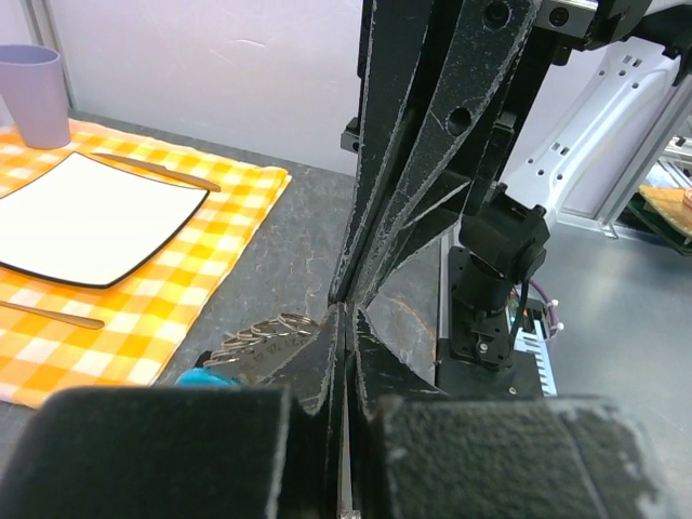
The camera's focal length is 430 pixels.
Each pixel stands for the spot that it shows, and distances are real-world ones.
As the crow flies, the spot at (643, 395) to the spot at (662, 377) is 1.8 inches.
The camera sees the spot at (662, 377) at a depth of 19.2 inches.
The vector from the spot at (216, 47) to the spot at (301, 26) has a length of 5.8 inches.
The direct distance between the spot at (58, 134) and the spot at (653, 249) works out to 38.3 inches.
